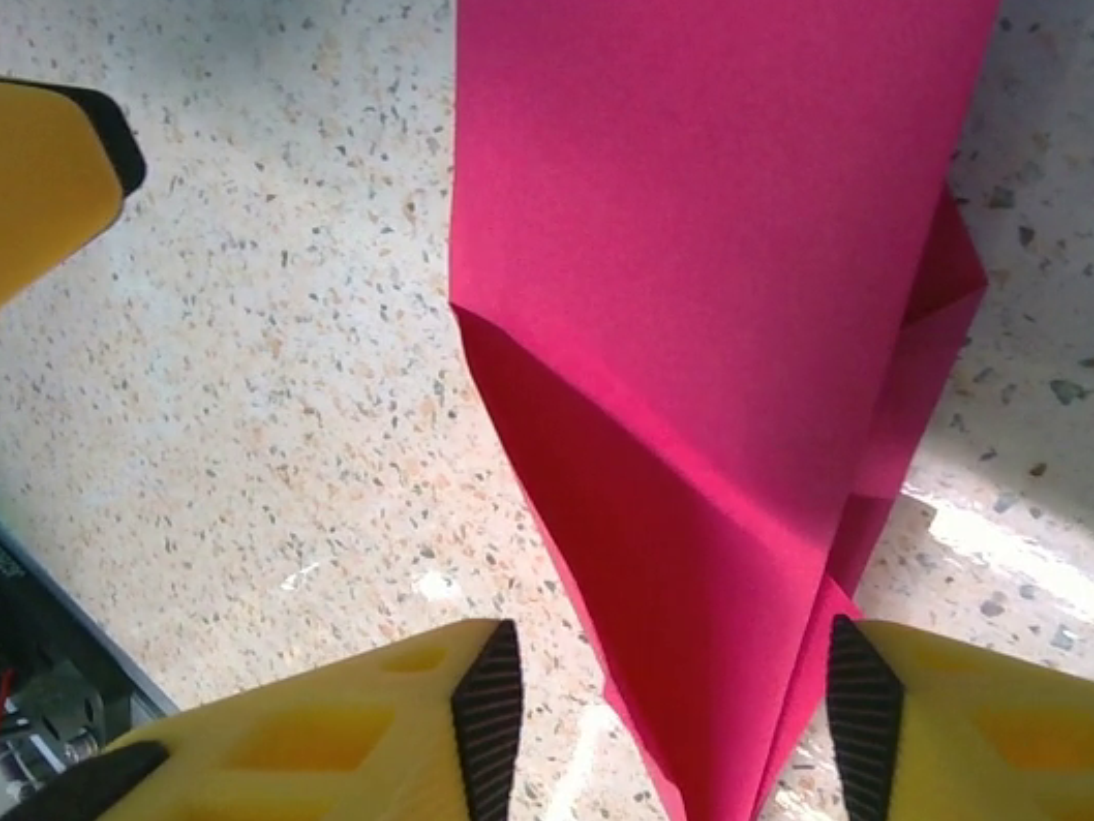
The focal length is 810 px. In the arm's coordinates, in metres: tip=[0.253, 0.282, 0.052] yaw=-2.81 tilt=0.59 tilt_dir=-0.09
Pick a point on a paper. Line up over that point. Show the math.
Paper: pixel (716, 276)
Spot straight below the gripper: (790, 547)
Offset right in the picture ≈ -0.012 m
Offset up in the picture ≈ 0.040 m
Picture right, in the arm's axes = (cos(yaw), sin(yaw)) = (cos(-2.81), sin(-2.81)) = (-0.946, -0.326)
Picture up, in the arm's axes = (-sin(yaw), cos(yaw)) = (0.326, -0.946)
Move = offset right · picture right + offset up · picture up = -0.012 · (-0.946, -0.326) + 0.040 · (0.326, -0.946) = (0.024, -0.034) m
Goal = tip + move = (0.253, 0.282) + (0.024, -0.034) = (0.277, 0.248) m
Length of the move = √(0.024² + (-0.034)²) = 0.042 m
Already lined up (within 0.02 m)? 0.042 ≥ 0.02, so no
